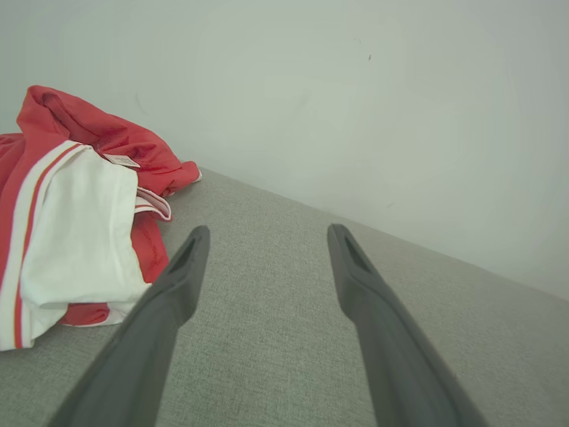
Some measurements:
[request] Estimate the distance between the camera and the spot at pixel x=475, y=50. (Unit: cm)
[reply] 52.8 centimeters.
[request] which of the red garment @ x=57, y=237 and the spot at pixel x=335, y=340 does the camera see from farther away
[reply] The spot at pixel x=335, y=340.
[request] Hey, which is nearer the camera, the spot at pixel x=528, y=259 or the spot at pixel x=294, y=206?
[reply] The spot at pixel x=294, y=206.
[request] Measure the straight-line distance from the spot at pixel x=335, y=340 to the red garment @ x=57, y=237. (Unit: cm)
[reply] 23.6 centimeters.
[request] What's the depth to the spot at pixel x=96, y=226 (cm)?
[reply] 21.3 centimeters.
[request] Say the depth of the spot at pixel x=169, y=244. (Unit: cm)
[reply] 28.3 centimeters.
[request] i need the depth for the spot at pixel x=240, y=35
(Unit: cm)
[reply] 52.7 centimeters.
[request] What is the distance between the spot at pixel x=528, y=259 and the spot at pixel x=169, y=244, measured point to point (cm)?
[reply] 82.8 centimeters.
